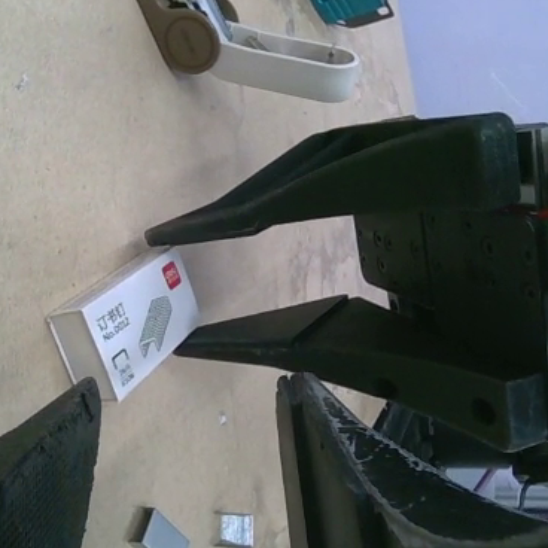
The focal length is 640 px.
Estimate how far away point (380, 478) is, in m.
0.087
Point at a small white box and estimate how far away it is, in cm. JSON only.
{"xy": [119, 326], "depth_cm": 19.4}
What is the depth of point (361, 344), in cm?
19.7
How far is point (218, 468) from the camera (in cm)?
26.2
